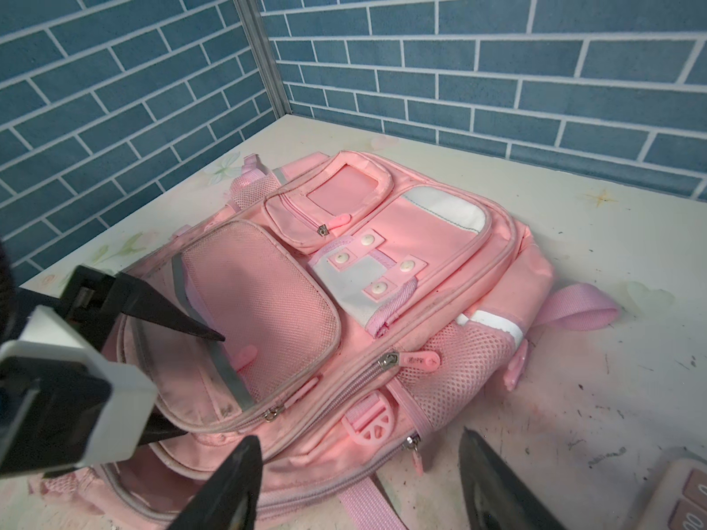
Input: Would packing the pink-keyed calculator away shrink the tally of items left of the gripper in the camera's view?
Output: No.
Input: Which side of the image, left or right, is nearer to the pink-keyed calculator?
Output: Right.
